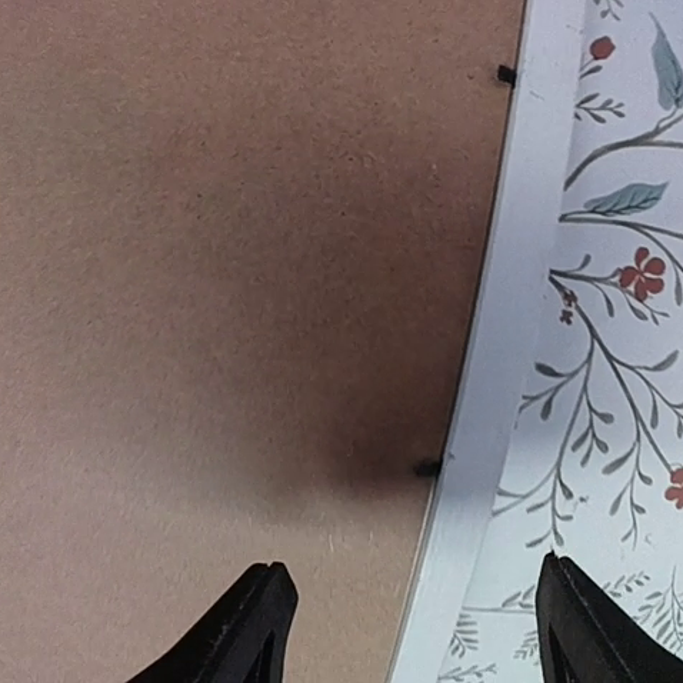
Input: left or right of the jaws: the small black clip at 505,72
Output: right
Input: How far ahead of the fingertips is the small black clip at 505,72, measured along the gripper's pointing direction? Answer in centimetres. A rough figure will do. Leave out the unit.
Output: 6
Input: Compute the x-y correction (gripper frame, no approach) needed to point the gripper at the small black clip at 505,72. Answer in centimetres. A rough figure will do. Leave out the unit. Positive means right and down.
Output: 2, -10
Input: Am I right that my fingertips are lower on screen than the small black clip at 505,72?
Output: yes
